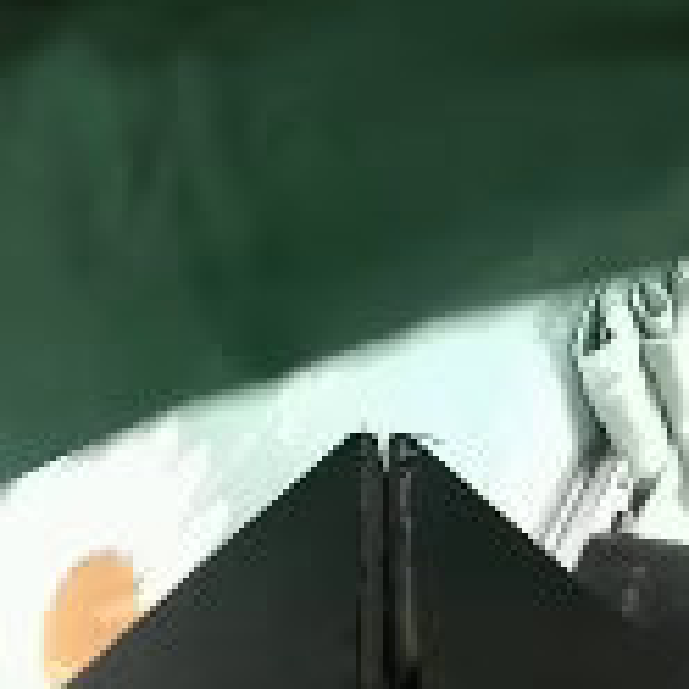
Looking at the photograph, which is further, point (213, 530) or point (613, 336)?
point (613, 336)

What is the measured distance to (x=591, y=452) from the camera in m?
0.656

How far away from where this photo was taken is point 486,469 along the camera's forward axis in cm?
55.3

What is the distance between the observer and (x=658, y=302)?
25.63 inches

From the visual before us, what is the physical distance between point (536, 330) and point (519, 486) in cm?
6.9

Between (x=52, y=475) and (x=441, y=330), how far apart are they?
0.692ft

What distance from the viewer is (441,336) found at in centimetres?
51.4

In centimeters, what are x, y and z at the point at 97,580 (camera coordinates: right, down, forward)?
(-6.4, 6.1, 35.5)

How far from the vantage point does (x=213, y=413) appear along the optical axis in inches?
15.46

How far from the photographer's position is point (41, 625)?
33.8cm

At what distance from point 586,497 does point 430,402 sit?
162 mm

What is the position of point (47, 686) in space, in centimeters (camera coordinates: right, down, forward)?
(-7.4, 8.6, 34.2)

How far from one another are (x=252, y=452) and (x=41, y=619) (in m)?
0.094

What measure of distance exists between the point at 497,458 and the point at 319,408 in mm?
143

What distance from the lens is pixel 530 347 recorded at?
23.11 inches

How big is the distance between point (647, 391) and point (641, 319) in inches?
1.40

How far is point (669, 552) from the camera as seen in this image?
60.3 centimetres

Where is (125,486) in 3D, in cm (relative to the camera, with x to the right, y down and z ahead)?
(-5.8, 3.8, 36.2)

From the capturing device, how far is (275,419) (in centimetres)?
42.0
